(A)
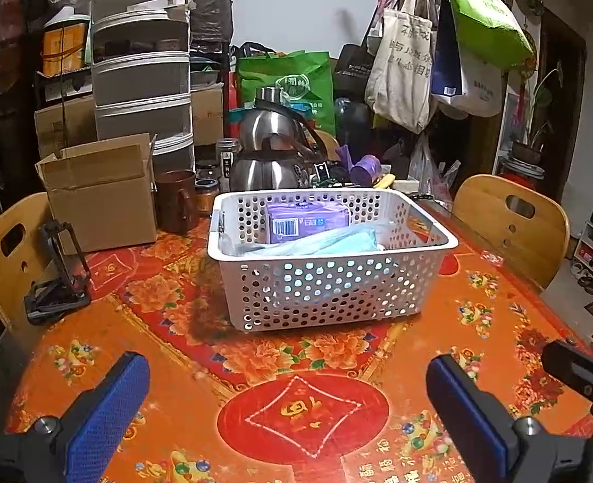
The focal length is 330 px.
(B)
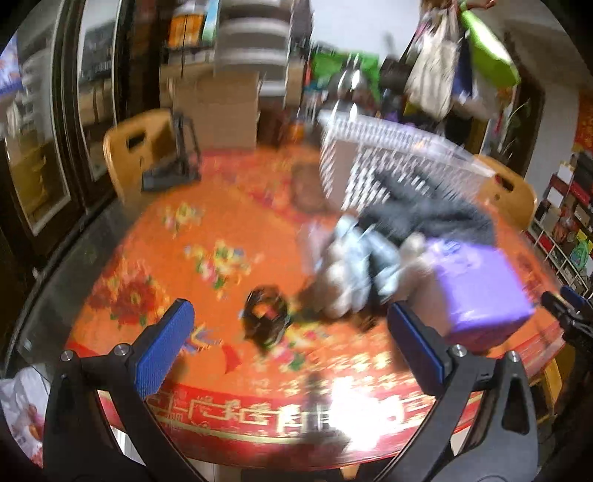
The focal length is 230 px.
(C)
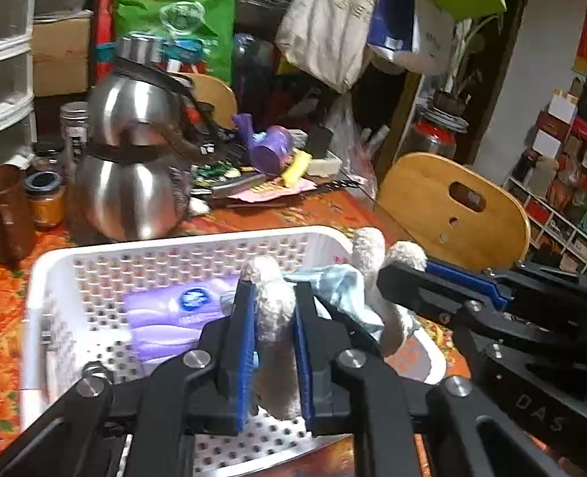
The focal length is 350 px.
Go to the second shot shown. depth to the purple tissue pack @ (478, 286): 13 centimeters
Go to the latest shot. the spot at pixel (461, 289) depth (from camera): 13 centimeters
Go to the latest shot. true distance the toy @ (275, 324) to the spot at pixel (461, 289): 8 centimeters
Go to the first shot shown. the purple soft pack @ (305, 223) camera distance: 47 centimeters
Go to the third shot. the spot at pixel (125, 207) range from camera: 37 centimeters
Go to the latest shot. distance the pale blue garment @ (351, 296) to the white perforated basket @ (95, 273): 24 centimeters
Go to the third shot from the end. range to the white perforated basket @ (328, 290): 37 centimeters
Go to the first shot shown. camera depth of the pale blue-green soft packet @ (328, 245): 43 centimeters
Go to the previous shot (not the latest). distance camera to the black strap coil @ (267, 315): 18 centimeters
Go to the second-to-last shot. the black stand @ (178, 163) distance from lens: 37 centimeters
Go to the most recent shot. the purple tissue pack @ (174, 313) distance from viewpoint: 26 centimeters
